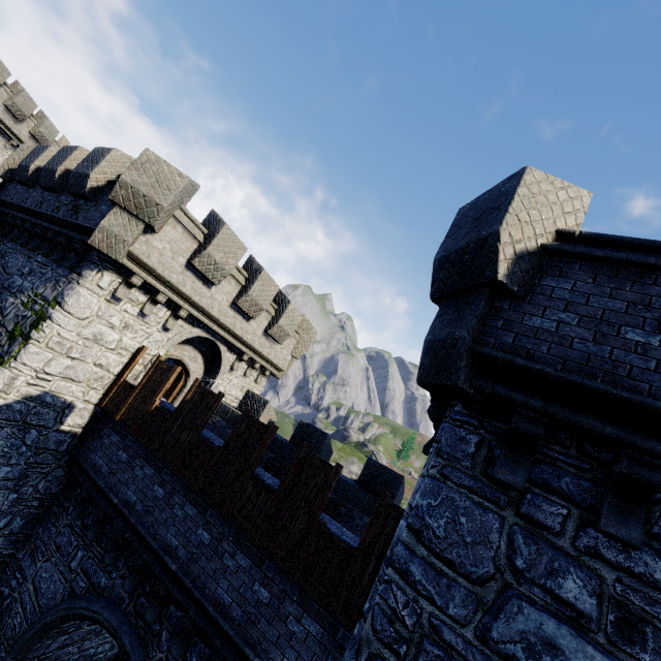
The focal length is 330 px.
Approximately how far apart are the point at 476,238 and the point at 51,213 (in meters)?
13.2

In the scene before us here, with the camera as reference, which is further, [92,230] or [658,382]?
[92,230]

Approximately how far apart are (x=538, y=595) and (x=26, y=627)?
12401 mm

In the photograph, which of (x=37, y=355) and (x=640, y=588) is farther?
(x=37, y=355)

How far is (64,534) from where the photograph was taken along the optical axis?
9523 mm

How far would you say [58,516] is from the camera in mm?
9883

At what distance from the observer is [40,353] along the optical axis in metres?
8.91

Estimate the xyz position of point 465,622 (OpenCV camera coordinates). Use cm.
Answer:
(139, 300, 340)

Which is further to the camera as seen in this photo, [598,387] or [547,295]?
[547,295]

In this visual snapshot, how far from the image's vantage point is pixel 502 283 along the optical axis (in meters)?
4.13

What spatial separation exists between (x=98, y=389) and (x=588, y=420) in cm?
1221

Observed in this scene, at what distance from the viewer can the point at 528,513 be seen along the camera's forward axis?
362 cm

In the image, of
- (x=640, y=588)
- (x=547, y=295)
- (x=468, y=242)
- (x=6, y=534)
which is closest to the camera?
(x=640, y=588)

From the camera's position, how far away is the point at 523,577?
3.40 m

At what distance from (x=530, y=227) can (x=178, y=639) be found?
10334 millimetres

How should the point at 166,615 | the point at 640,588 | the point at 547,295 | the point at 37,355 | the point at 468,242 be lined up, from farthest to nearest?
the point at 37,355 → the point at 166,615 → the point at 468,242 → the point at 547,295 → the point at 640,588

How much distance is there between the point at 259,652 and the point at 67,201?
1360 centimetres

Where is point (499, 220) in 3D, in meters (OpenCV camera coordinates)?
(2.19, -1.43, 4.29)

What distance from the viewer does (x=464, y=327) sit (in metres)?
4.23

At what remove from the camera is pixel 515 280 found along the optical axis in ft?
13.7

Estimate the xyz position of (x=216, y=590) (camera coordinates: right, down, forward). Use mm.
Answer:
(-2410, 5486, 6980)

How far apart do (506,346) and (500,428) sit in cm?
101

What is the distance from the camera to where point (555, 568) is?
335 cm
